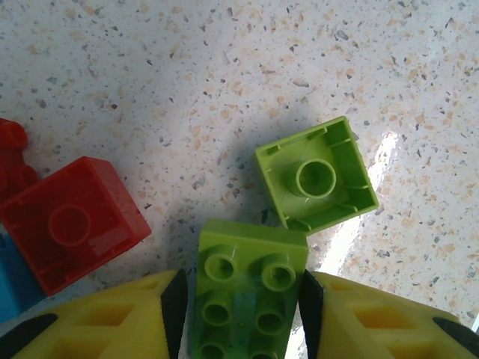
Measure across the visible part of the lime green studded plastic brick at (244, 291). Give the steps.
Physical size ≈ 3.1 cm
Opposite edges: (197, 288), (297, 295)
Apparent size = √((297 - 197)² + (295 - 288)²) = 100 px
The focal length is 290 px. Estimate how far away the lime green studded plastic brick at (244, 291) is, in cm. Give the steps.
Depth = focal length × physical size / apparent size = 290 × 3.1 / 100 = 9.0 cm
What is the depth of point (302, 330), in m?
0.115
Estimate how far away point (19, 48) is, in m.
0.111
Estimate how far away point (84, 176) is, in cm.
9.0
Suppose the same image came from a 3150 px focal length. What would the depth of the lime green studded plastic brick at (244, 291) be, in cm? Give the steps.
Depth = focal length × physical size / apparent size = 3150 × 3.1 / 100 = 97.7 cm
